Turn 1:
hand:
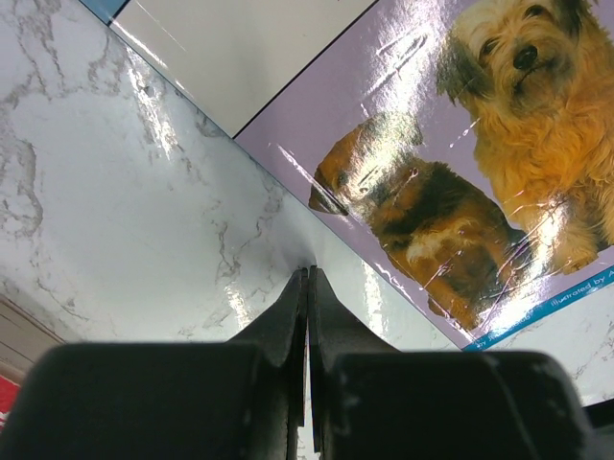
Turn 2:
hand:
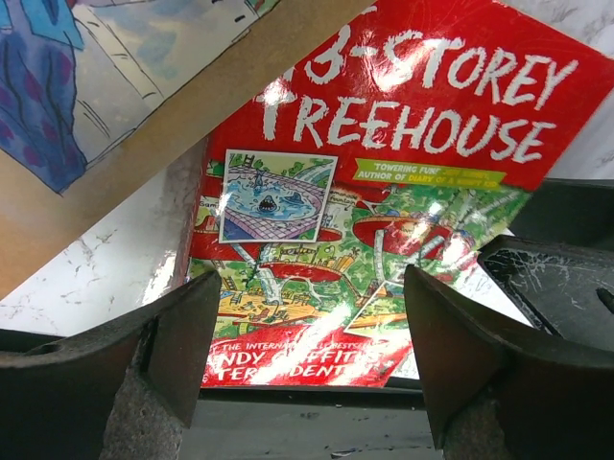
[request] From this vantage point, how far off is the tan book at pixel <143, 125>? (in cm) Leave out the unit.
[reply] 11.2
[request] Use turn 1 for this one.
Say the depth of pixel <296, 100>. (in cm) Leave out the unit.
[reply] 11.4
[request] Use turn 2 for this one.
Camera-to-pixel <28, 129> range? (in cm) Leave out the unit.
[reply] 10.3
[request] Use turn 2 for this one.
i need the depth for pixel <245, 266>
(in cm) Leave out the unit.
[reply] 14.9
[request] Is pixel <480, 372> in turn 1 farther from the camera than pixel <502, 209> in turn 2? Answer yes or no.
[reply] no
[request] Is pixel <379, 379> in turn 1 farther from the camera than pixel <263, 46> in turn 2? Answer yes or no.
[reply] no
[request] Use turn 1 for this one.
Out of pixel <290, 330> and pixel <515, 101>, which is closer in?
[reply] pixel <290, 330>
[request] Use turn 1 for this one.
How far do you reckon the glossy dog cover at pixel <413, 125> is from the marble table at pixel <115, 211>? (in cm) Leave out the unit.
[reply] 10.2
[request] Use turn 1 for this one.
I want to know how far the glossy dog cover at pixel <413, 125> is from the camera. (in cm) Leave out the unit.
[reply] 12.3
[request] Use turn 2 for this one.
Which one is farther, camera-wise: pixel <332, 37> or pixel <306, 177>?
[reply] pixel <306, 177>
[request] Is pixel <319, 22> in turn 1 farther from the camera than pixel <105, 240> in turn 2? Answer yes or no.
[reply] no
